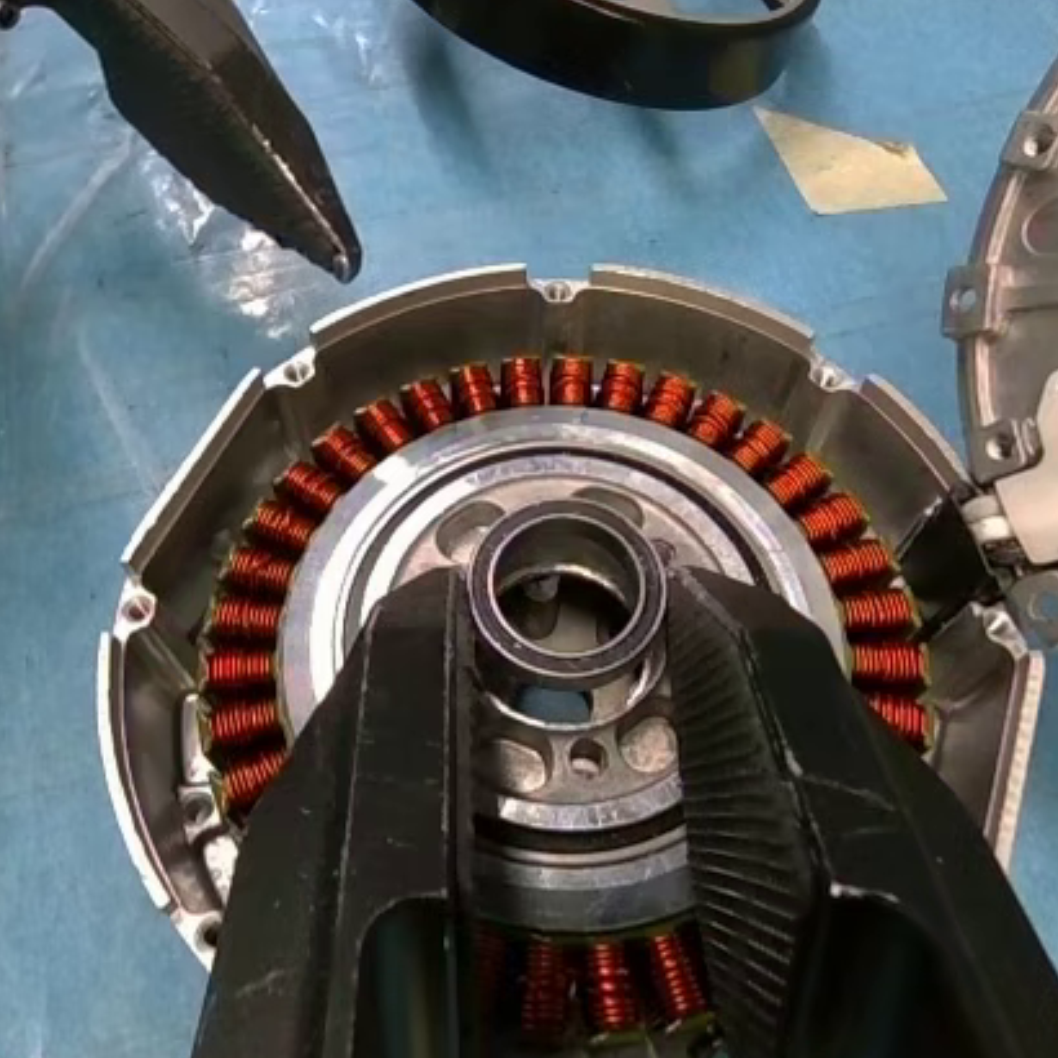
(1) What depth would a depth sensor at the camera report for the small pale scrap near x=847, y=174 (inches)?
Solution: 7
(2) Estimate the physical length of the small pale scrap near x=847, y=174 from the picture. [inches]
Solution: 1
